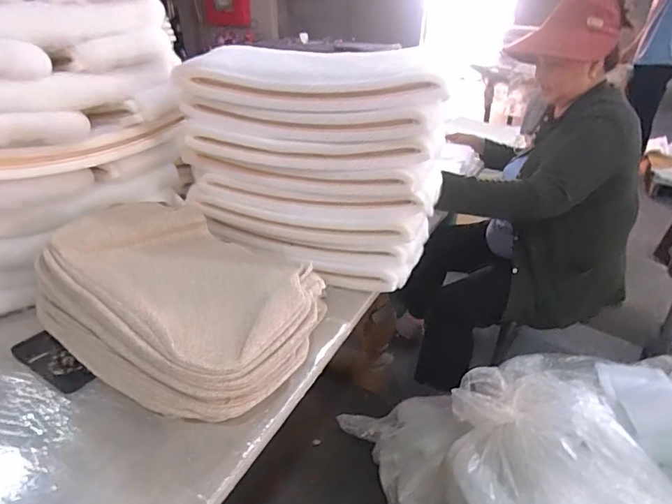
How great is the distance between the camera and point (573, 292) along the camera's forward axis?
133.3 cm

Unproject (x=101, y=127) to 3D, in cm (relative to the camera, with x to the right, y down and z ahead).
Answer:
(-42.0, -22.4, 84.7)

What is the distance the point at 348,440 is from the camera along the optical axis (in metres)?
1.578

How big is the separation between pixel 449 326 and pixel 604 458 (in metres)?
0.708

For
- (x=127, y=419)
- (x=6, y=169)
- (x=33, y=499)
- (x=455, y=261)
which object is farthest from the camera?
(x=455, y=261)

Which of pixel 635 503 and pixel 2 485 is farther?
pixel 635 503

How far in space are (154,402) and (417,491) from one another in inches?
29.32

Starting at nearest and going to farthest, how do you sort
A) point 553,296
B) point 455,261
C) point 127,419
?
point 127,419
point 553,296
point 455,261

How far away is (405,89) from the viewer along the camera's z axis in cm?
74.5

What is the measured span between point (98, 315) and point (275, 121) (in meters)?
0.430

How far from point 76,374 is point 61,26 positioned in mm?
551

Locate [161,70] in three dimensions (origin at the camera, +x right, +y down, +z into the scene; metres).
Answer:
(-0.341, -0.355, 0.921)

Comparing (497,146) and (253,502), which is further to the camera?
(497,146)

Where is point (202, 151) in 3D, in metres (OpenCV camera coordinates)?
(-0.250, -0.188, 0.887)

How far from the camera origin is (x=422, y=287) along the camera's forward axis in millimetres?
1809

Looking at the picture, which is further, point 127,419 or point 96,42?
point 96,42

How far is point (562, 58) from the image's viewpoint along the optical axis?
3.900ft

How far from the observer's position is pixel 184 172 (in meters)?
1.279

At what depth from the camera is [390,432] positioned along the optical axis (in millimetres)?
1309

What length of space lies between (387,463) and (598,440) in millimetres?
641

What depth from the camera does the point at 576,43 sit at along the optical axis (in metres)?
1.159

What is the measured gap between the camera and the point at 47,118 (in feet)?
2.448

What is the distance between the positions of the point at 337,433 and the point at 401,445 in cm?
35.6
